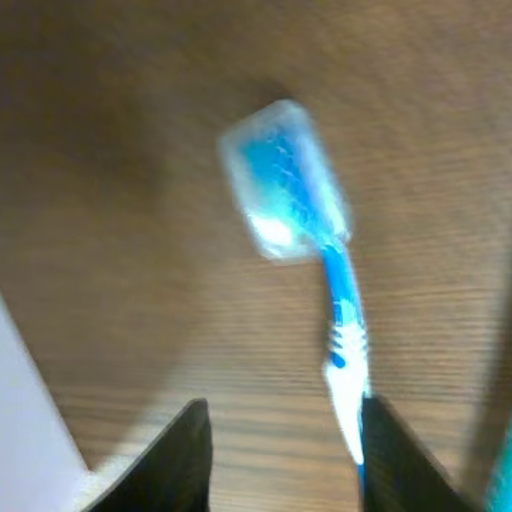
Operator: what's the in-plane offset to the toothbrush at (x=292, y=204) from the tool tip's line
Robot: 0.005 metres right and 0.034 metres up should do it.
Operator: Going 0.06 metres along the direction the fingers point: short of the toothbrush at (x=292, y=204) still? Yes or no?
Robot: No
